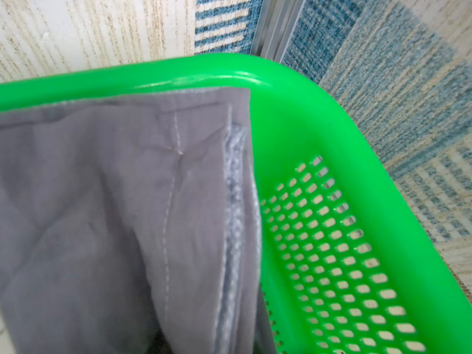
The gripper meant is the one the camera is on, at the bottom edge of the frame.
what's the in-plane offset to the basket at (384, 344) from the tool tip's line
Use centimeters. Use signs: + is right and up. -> [9.3, -2.6]
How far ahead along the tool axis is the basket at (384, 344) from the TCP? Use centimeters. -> 1.5
